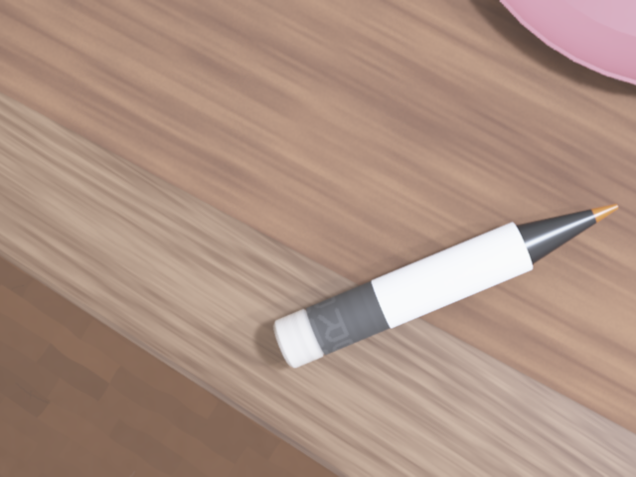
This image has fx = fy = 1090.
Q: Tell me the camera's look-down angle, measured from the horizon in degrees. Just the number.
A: 84
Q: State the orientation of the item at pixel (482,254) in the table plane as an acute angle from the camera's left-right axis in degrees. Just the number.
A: 22
